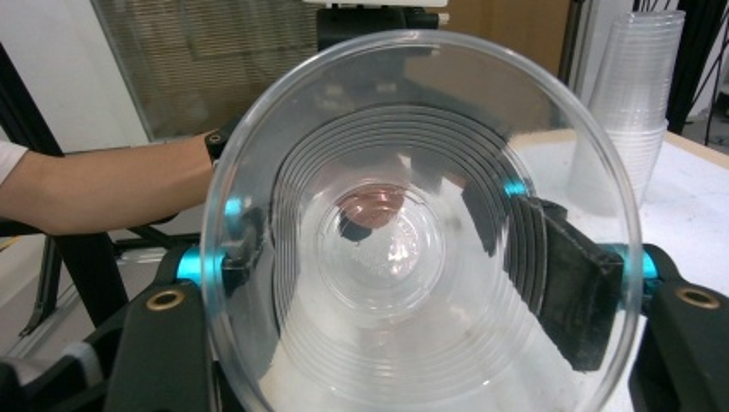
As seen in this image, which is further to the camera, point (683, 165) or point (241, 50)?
point (241, 50)

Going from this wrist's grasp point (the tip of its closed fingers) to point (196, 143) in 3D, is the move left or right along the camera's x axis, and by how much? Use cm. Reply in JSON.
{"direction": "left", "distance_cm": 16.6}

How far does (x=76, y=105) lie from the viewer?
1.928m

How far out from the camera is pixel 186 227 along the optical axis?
148.1 cm

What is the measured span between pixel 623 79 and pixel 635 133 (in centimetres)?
4.9

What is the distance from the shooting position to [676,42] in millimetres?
310

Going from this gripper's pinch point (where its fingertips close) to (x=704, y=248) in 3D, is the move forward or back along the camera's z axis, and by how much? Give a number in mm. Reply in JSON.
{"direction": "forward", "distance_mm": 209}

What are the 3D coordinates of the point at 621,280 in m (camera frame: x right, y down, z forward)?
(0.048, 0.014, 0.070)

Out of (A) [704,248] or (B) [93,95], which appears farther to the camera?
(B) [93,95]

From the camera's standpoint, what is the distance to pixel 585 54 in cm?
186.5

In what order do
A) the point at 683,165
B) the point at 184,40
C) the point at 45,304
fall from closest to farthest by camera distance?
the point at 683,165, the point at 45,304, the point at 184,40

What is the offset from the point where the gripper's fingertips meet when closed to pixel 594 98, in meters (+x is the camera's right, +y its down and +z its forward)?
(0.209, -0.108, 0.240)

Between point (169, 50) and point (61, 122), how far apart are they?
2.432 feet

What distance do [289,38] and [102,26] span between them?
0.872 m

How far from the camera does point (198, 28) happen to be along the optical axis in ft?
5.817

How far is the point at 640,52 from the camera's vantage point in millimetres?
311

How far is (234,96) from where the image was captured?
195.0 centimetres

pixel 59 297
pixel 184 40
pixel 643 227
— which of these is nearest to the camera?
pixel 643 227

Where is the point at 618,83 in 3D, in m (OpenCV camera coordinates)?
(0.225, -0.109, 0.329)

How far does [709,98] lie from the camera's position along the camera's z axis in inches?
55.33

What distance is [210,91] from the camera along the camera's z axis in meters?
1.931

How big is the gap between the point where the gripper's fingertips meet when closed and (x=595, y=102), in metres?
0.334

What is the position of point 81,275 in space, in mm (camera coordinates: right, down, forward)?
(-360, 89, 473)

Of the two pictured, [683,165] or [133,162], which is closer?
[133,162]

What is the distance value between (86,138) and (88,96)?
0.233 m

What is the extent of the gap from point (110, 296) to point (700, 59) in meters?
1.590

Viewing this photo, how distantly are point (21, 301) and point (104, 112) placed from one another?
110.2 centimetres
